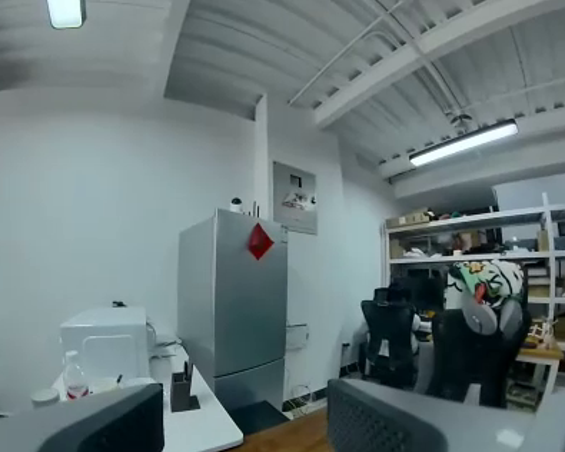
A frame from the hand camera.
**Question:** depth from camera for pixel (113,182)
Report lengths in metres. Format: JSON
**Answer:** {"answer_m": 1.22}

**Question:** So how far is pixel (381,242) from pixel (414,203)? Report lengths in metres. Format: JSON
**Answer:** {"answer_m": 1.24}

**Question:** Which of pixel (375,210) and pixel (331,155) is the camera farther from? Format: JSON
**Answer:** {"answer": "pixel (375,210)"}

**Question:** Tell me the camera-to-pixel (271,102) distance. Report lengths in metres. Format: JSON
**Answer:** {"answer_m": 1.94}

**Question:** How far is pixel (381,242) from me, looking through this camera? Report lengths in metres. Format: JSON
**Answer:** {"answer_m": 2.90}

